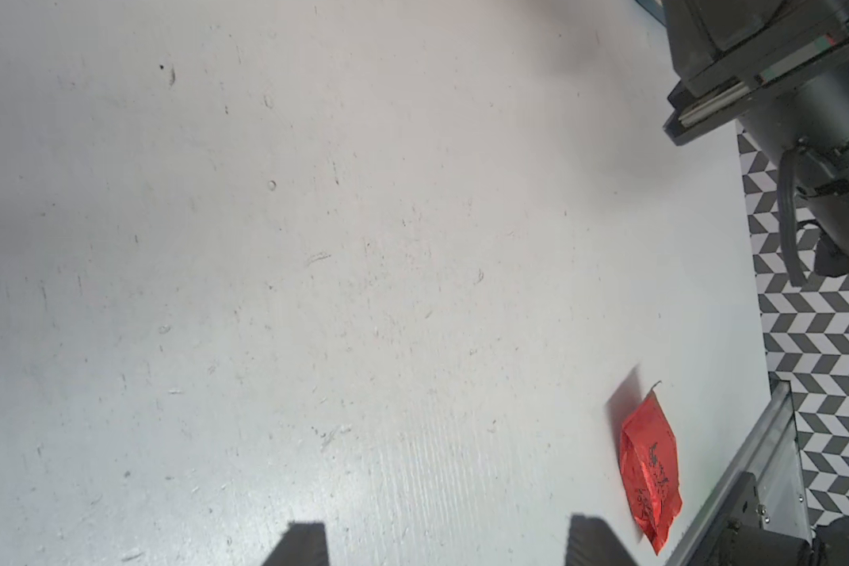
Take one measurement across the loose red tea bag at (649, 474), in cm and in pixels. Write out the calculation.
True size: about 10.4 cm
Edge pixels: (642, 401), (658, 554)
Apparent size = sqrt((658 - 642)^2 + (554 - 401)^2) = 154 px
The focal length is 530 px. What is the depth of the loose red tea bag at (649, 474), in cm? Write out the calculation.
Depth = focal length * true size / apparent size = 530 * 10.4 / 154 = 35.8 cm
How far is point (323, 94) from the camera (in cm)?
22.6
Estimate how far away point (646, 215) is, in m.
0.441
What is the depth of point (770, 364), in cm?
70.8
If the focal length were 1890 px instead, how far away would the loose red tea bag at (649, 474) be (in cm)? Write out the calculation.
Depth = focal length * true size / apparent size = 1890 * 10.4 / 154 = 127.6 cm
